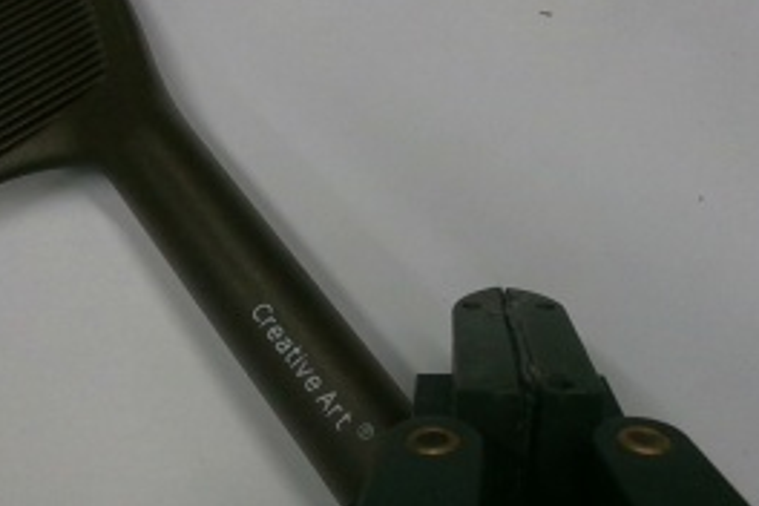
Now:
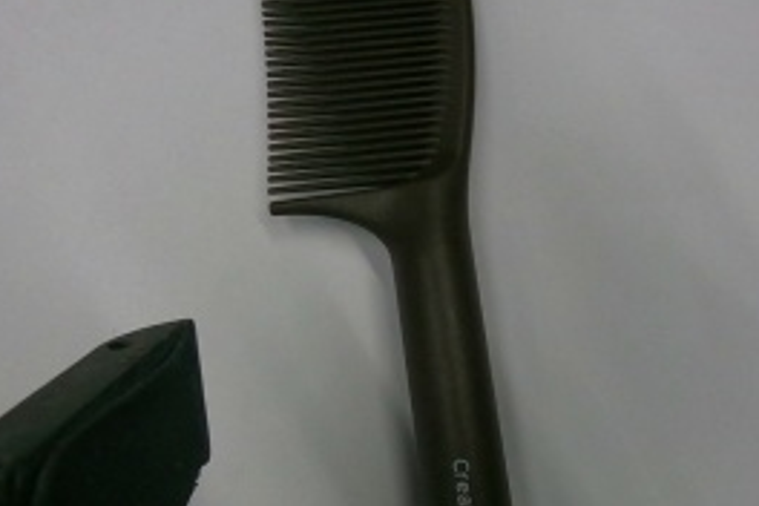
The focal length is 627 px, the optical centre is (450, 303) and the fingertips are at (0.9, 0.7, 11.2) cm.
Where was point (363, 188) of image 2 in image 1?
[34, 128]
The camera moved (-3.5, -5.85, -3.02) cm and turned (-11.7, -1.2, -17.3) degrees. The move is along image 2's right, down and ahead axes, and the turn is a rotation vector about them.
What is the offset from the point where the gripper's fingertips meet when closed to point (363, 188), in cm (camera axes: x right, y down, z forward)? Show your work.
Match in image 1: (34, 128)
Lens distortion: small
Corrected for the turn = (34, 128) rotated by (11.7, 1.2, 17.3) degrees = (107, -145)
Parallax in y = -145 - 188 = -333 px
Pixels from centre = -145 - 303 = -448 px
Depth = (focal length * move down - pixels from centre * move ahead) / parallax = (627 * (-5.85) - (-448) * (-3.02)) / (-333) = (-3667.95 - 1352.96) / (-333) = -5020.91 / (-333) = 15.1 cm
Right of the camera = (x - centre x) * depth / focal length = (363 - 450) * 15.1 / 627 = -2.1 cm
Down from the camera = (y - centre y) * depth / focal length = (188 - 303) * 15.1 / 627 = -2.8 cm
From the fingertips = (right, down, depth) - fingertips = (-2.1, -2.8, 15.1) - (0.9, 0.7, 11.2) = (-3.0, -3.5, 3.9) cm
If I closed now, would that point be between the fingertips? no
